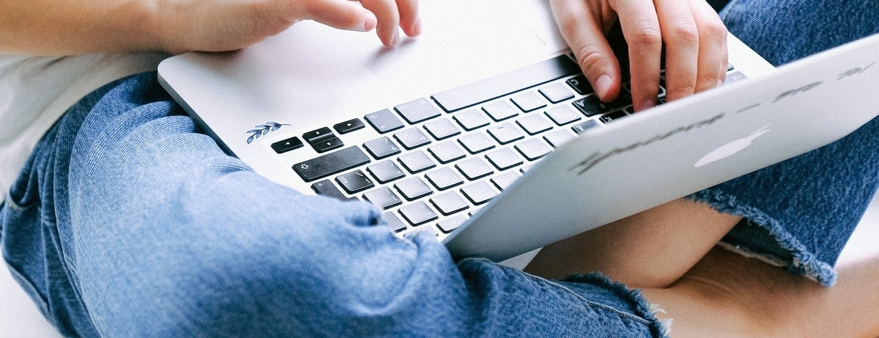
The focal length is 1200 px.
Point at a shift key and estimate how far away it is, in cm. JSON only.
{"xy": [330, 163], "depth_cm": 63.2}
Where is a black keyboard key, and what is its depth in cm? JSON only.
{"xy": [507, 84], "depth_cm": 70.3}
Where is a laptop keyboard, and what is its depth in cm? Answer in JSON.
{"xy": [454, 143], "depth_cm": 65.7}
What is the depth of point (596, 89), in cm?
70.4
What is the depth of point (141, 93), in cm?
69.5
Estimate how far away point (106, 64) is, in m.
0.714
